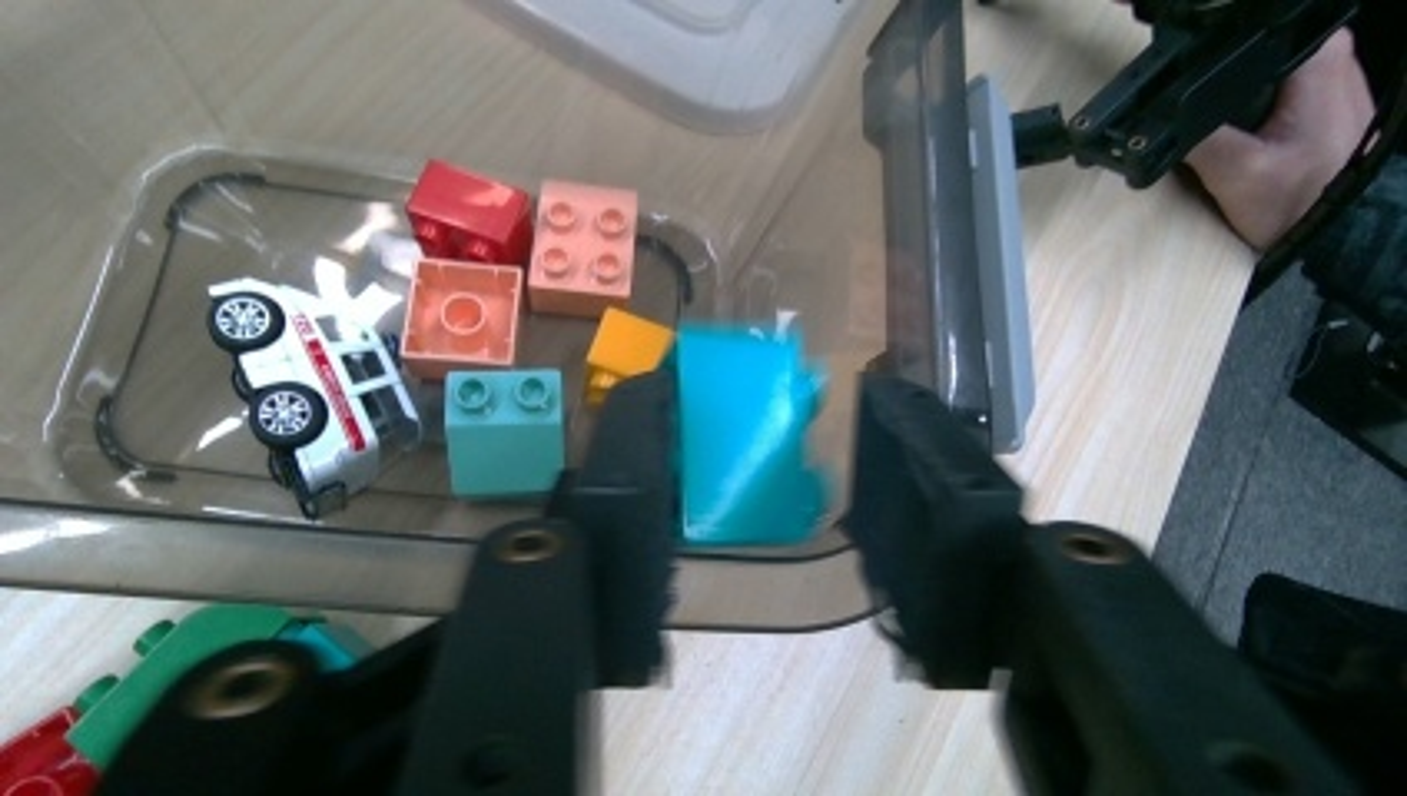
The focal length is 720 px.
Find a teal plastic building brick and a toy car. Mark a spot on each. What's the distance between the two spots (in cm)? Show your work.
Teal plastic building brick: pixel (506, 439), depth ≈ 20.1 cm
Toy car: pixel (333, 419), depth ≈ 18.2 cm
Gap in the image plane ≈ 3.9 cm
Depth gap = 20.1 - 18.2 = 1.9 cm
Straight-line distance = √(gap in the image plane² + depth gap²) = √(3.9² + 1.9²) = 4.3 cm
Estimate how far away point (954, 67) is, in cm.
14.8
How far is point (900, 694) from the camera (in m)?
0.23
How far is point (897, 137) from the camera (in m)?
0.15
